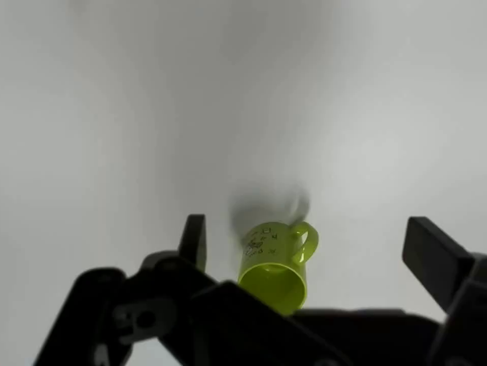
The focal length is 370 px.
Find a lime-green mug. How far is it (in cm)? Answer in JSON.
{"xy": [277, 252], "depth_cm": 45.0}
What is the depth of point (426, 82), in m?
0.42
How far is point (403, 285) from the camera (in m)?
0.54
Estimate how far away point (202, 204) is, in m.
0.52
